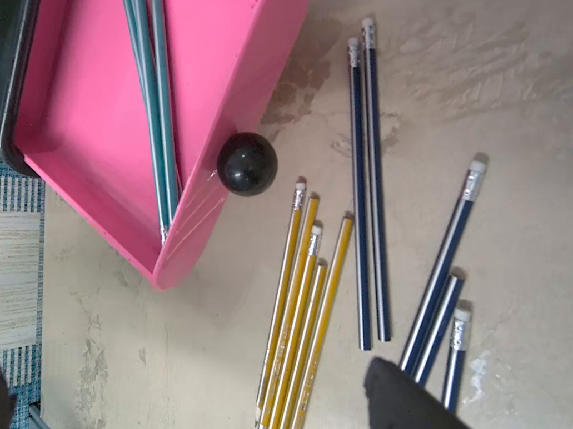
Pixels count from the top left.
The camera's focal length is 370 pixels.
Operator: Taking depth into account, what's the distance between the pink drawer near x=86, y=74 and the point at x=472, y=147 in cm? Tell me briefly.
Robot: 25.2 cm or so.
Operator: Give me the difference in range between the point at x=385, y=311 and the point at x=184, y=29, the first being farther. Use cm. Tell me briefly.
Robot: I'd say 4.9 cm.
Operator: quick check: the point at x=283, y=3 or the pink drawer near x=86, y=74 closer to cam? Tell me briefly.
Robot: The point at x=283, y=3, I think.
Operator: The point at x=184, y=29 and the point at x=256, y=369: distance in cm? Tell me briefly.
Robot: Best guess: 25.3 cm.
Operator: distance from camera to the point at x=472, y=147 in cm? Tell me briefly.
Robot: That's 23.3 cm.
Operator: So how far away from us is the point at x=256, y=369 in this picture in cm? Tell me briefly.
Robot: 32.6 cm from the camera.
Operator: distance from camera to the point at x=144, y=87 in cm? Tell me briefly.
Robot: It's about 22.3 cm away.
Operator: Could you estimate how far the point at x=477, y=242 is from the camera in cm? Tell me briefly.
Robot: Looks like 23.4 cm.
